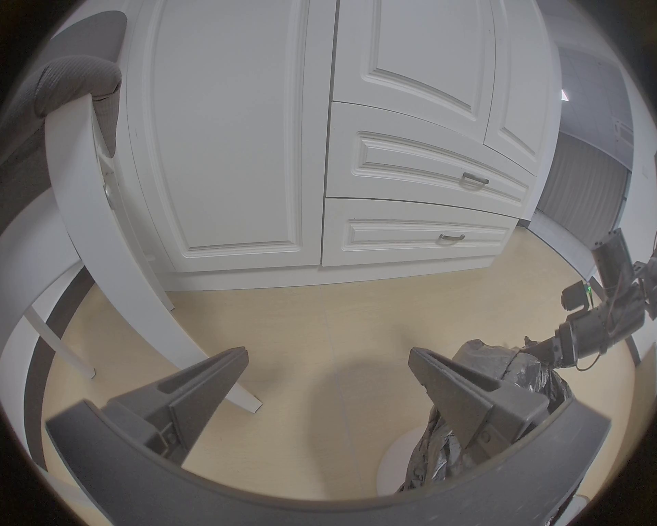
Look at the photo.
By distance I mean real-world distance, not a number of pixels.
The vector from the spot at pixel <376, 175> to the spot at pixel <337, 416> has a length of 0.475 m.
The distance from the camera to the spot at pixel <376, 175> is 0.339 m.
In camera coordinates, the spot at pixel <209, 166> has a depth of 0.268 m.
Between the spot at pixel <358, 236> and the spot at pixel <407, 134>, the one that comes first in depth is the spot at pixel <407, 134>.
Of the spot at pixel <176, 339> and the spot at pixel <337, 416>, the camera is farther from the spot at pixel <337, 416>.
